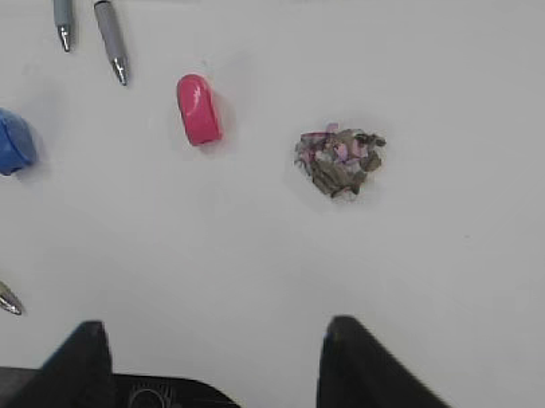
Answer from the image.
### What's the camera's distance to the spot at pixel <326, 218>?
39.0 cm.

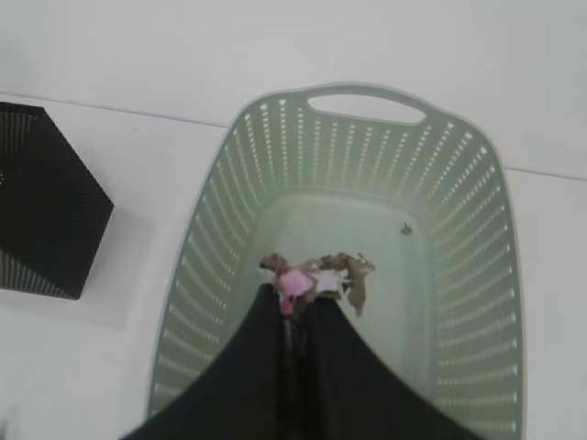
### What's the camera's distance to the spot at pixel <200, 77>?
38.3 cm.

